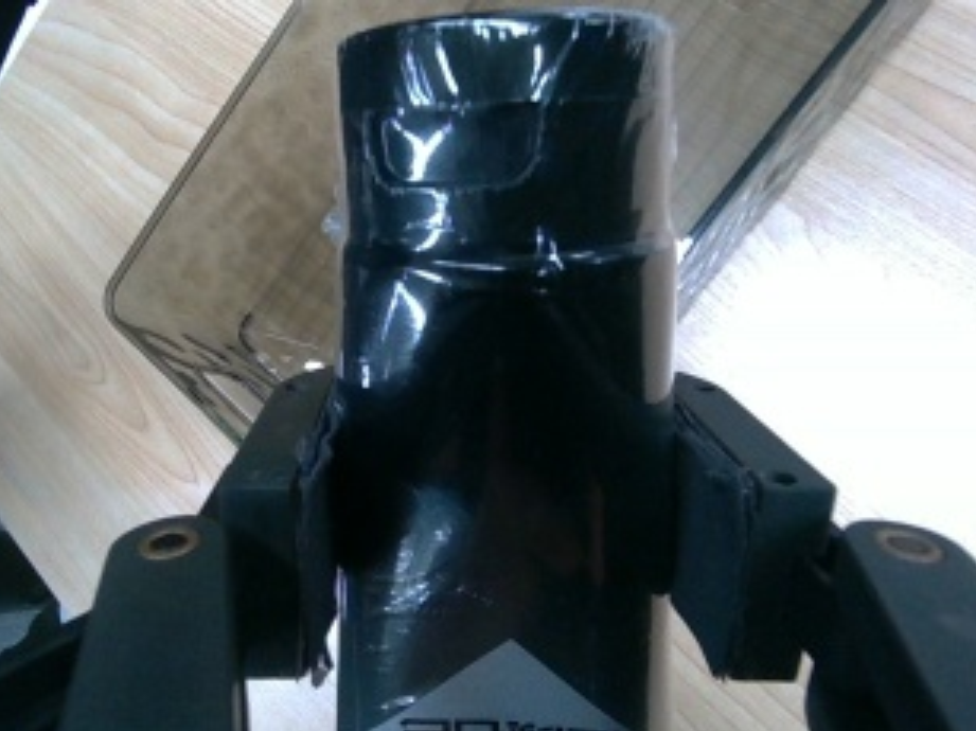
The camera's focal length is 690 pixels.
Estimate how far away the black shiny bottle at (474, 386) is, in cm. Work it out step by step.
True span: about 3.9 cm
Endpoints: (338, 386), (669, 386)
Apparent span = 669 - 338 = 331 px
Depth = focal length * true span / apparent span = 690 * 3.9 / 331 = 8.1 cm
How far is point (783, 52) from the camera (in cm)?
23.9
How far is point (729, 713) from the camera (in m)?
0.230
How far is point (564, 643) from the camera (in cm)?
7.7
